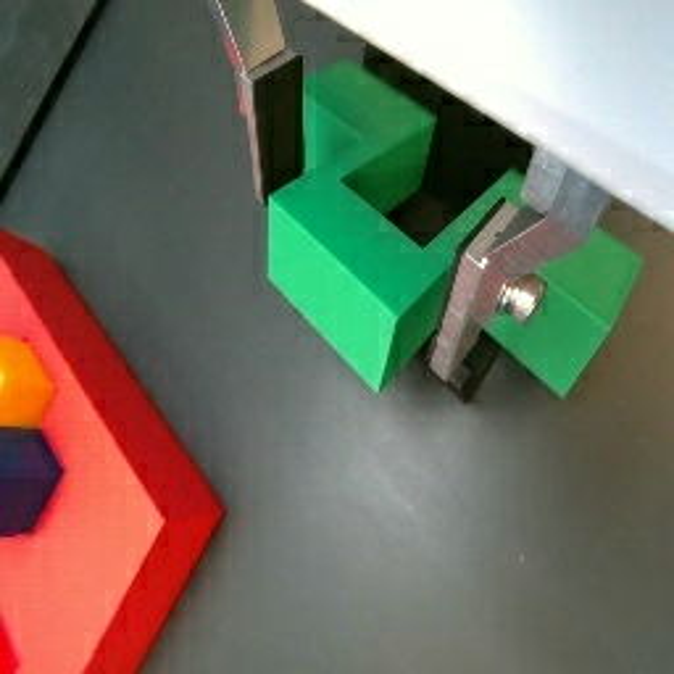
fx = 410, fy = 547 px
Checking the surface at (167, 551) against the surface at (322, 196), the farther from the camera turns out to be the surface at (167, 551).
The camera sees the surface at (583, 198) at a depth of 9.0 cm.
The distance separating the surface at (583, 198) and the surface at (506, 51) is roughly 3.8 cm.
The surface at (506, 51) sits 6.6 cm from the camera.
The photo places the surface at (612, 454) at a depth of 18.1 cm.
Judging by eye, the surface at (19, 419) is 22.2 cm from the camera.
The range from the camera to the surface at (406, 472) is 21.1 cm.
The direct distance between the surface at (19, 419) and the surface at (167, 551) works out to 9.9 cm.
